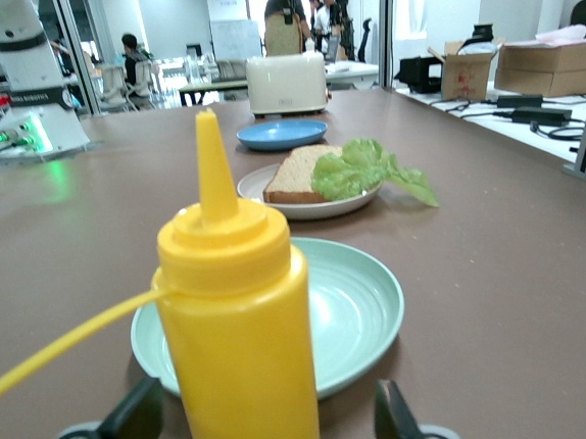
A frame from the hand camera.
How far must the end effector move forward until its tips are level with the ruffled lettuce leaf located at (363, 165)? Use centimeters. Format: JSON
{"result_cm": 38.3}
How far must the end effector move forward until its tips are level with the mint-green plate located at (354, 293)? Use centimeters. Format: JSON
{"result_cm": 16.3}
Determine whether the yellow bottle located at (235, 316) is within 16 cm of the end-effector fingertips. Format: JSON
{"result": true}
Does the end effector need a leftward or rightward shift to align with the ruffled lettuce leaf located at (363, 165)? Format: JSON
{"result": "right"}
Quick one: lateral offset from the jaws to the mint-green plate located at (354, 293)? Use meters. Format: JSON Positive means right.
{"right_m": 0.059}
